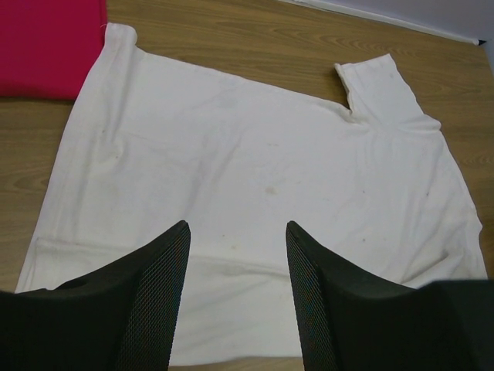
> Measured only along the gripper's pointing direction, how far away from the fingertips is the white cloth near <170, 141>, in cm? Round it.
About 21 centimeters.
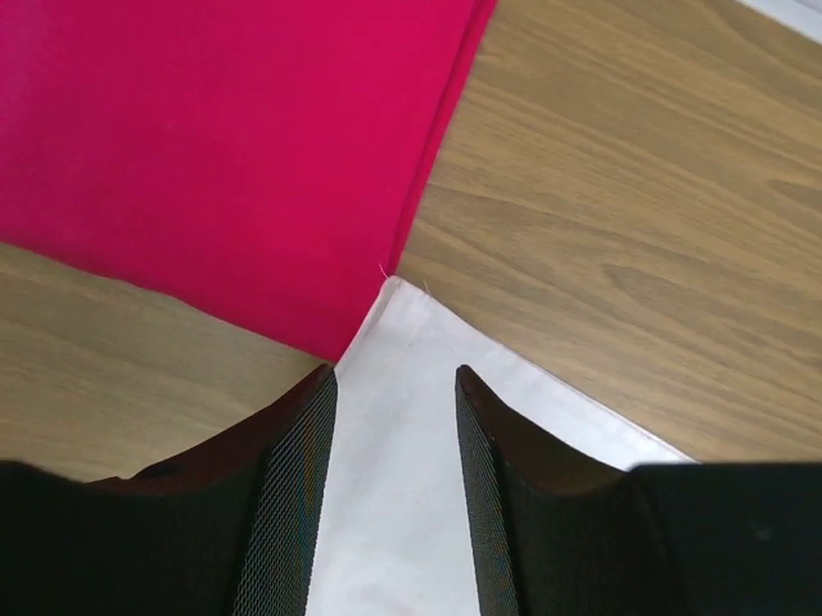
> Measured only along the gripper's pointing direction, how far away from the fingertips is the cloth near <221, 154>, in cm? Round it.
About 8 centimeters.
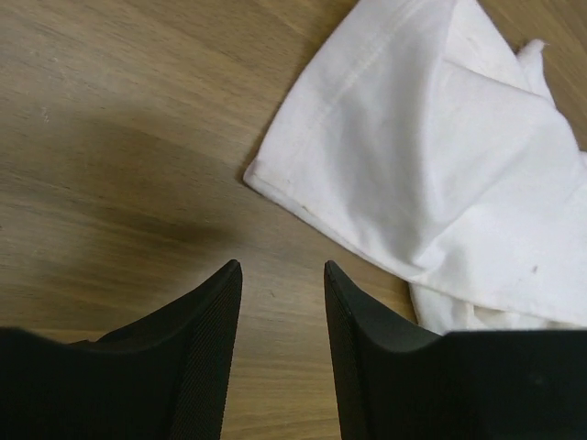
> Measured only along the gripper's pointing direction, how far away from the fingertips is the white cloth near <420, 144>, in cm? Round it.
About 5 centimeters.
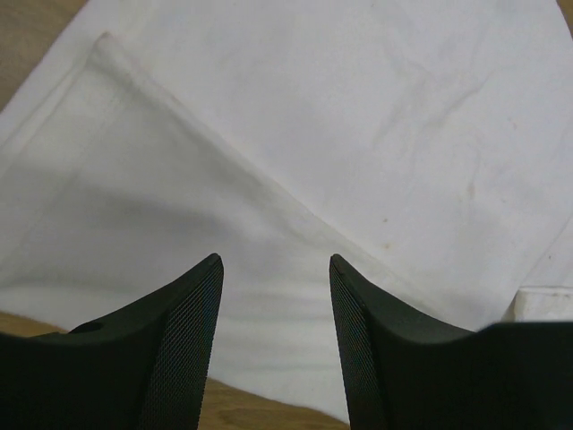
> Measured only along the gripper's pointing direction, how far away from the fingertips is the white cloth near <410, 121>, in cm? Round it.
About 12 centimeters.
